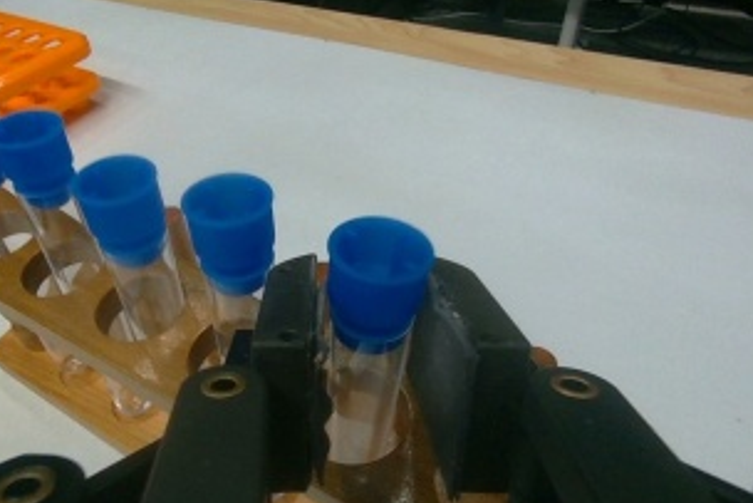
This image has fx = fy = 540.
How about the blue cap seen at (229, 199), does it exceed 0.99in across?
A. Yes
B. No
B
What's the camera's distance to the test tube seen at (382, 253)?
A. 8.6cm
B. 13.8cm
A
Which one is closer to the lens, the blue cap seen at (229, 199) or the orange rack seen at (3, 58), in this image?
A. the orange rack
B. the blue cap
B
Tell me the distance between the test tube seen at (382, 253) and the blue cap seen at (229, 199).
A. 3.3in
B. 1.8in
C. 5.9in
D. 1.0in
D
